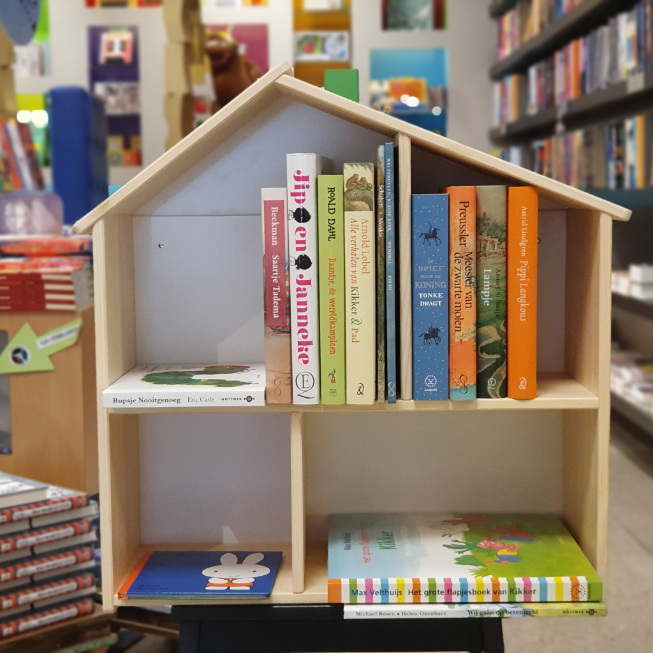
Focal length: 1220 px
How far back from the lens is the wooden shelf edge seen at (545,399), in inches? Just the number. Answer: 47.2
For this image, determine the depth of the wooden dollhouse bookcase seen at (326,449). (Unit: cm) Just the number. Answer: 137.2
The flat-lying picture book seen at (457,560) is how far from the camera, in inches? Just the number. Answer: 49.1
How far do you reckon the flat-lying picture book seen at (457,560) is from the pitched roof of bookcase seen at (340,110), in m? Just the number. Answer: 0.472
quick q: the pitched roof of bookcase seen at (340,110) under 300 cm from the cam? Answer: yep
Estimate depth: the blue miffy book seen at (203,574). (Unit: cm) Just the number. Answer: 125.9
